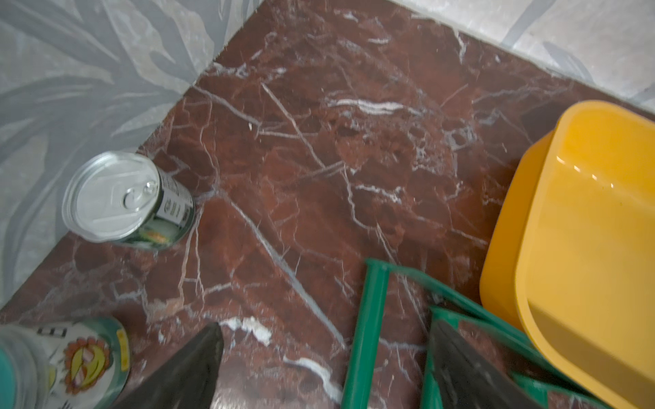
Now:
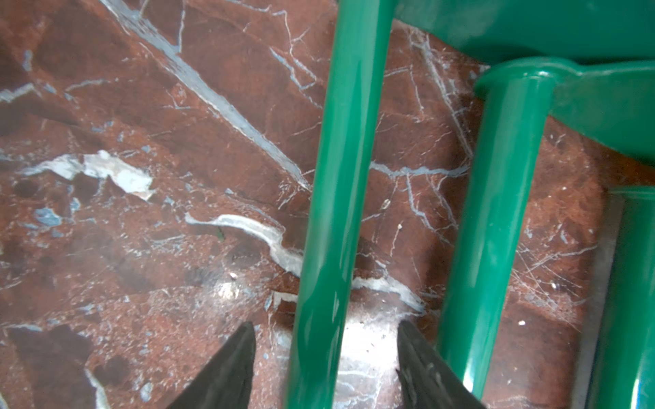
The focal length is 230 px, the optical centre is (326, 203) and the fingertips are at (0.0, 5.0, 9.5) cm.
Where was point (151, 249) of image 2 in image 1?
[263, 373]
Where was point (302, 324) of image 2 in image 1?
out of view
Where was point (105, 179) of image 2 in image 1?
[250, 331]
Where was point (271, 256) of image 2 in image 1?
[323, 387]
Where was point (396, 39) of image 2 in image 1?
[391, 278]
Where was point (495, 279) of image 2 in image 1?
out of view
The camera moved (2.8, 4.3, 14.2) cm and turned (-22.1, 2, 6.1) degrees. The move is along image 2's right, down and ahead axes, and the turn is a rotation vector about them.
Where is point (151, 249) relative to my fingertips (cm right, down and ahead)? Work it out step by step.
In image 1: (263, 373)
Lens distortion: small
Without the rotation = (263, 373) rotated by (22.1, -2, -6.1) degrees = (277, 268)
Shift in x = 277 − 151 = 126 px
Pixels from centre = 277 − 326 = -49 px
Depth = (focal length × move right − pixels from centre × move ahead) ÷ shift = (230 × 2.8 − (-49) × 14.2) ÷ 126 = (644 − (-695.8)) ÷ 126 = 1339.8 ÷ 126 = 10.6 cm
Right of the camera = (x − centre x) × depth ÷ focal length = (151 − 326) × 10.6 ÷ 230 = -8.1 cm
Down from the camera = (y − centre y) × depth ÷ focal length = (249 − 203) × 10.6 ÷ 230 = 2.1 cm
From the fingertips = (right, down, depth) − fingertips = (-8.1, 2.1, 10.6) − (0.0, 5.0, 9.5) = (-8.1, -2.9, 1.1) cm
Between the fingers? no
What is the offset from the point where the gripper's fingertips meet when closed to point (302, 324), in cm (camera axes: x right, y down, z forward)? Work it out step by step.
In image 1: out of view, so can't triangulate
Estimated depth ≈ 9.5 cm
Right of the camera ≈ -1.0 cm
Down from the camera ≈ 4.7 cm
From the fingertips = (right, down, depth) − fingertips = (-1.0, 4.7, 9.5) − (0.0, 5.0, 9.5) = (-1.0, -0.3, 0.0) cm
Between the fingers? yes
